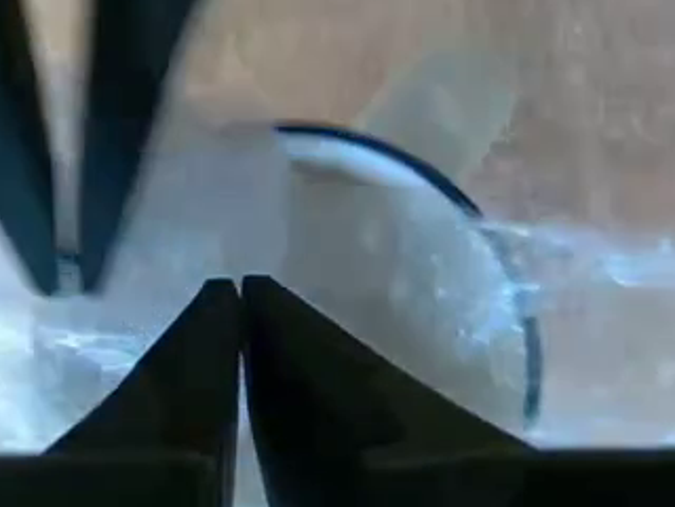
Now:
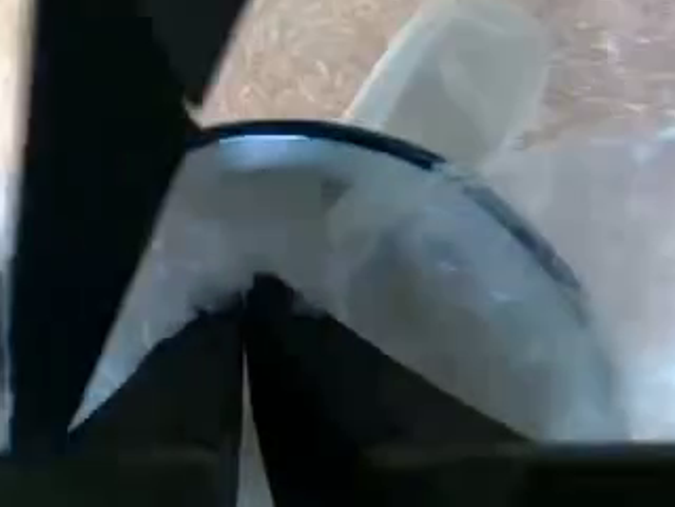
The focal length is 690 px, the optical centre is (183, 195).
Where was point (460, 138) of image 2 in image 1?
[440, 155]
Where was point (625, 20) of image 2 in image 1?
[583, 53]
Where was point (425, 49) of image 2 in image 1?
[410, 78]
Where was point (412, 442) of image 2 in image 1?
on the gripper
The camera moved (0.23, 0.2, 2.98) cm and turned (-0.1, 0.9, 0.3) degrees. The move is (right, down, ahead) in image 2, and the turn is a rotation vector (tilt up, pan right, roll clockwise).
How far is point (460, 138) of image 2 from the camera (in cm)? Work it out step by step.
In image 1: (440, 155)
Lens distortion: small
Without the rotation = (440, 155) rotated by (0.1, -0.9, -0.3) degrees = (428, 153)
Disparity in x = 428 − 460 = -32 px
Pixels from centre = 428 − 183 = 245 px
Depth = (focal length × move right − pixels from centre × move ahead) / disparity = (690 × 0.23 − 245 × 2.98) / (-32) = (158.7 − 730.1) / (-32) = -571.4 / (-32) = 17.9 cm
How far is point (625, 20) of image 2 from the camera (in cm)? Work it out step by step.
In image 1: (583, 53)
Lens distortion: small
Without the rotation = (583, 53) rotated by (0.1, -0.9, -0.3) degrees = (568, 51)
Disparity in x = 568 − 625 = -57 px
Pixels from centre = 568 − 183 = 385 px
Depth = (focal length × move right − pixels from centre × move ahead) / disparity = (690 × 0.23 − 385 × 2.98) / (-57) = (158.7 − 1147.3) / (-57) = -988.6 / (-57) = 17.3 cm
